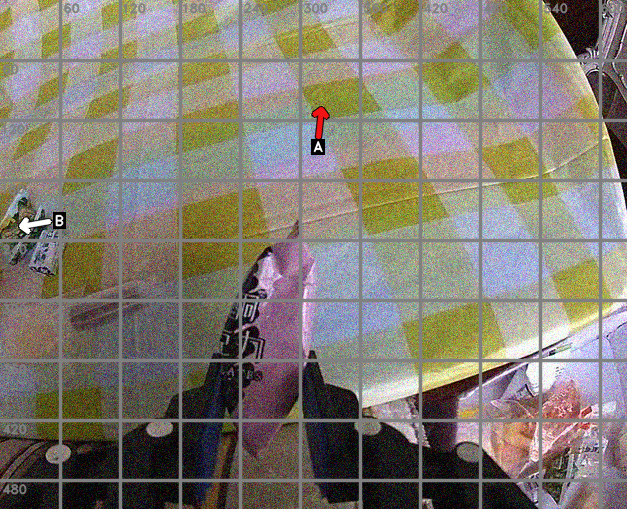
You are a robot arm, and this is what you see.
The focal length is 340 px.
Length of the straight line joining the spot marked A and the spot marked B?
0.258 metres
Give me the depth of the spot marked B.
0.190 metres
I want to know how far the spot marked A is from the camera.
0.262 metres
